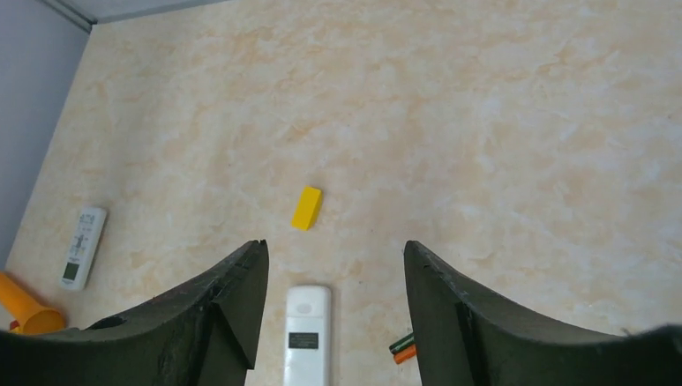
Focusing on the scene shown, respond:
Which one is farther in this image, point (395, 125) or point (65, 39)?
point (65, 39)

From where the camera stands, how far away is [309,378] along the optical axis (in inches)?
16.07

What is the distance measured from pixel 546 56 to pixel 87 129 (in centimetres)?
76.4

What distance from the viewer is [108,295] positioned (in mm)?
575

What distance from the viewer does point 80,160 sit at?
27.31 inches

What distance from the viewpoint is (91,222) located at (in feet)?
1.98

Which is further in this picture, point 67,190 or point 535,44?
point 67,190

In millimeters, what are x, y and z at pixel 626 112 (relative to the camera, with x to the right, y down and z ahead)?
(291, -82, 382)

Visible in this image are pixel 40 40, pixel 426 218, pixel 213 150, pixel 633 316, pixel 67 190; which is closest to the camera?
pixel 633 316

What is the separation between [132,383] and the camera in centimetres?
5.5

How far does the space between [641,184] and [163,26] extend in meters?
0.78

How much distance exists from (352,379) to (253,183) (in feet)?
0.92

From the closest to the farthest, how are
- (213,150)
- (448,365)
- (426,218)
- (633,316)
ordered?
(448,365)
(633,316)
(426,218)
(213,150)

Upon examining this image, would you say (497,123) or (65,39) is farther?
(65,39)

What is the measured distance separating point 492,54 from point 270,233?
353 millimetres

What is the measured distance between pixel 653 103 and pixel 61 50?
1.03 meters

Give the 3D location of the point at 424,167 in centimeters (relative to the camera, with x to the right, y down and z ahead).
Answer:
(9.8, -3.0, 44.6)

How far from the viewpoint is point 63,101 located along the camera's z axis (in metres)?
0.82

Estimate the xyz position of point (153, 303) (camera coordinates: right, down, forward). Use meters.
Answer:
(-0.043, 0.025, 0.086)

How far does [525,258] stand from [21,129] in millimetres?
919

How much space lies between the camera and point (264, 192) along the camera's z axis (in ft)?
1.71

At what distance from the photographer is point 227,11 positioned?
25.96 inches

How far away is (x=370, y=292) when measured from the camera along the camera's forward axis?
16.86 inches
